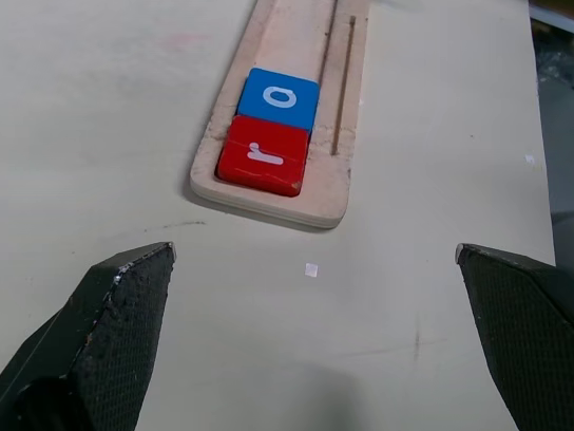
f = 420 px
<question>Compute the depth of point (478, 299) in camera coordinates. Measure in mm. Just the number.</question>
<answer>95</answer>
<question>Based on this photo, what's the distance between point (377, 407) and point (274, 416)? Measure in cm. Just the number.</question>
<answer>3.3</answer>
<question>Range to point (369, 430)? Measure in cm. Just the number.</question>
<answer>12.4</answer>
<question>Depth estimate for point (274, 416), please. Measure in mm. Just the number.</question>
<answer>121</answer>
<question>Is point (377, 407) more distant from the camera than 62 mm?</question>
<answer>yes</answer>
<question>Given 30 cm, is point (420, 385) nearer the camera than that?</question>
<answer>yes</answer>
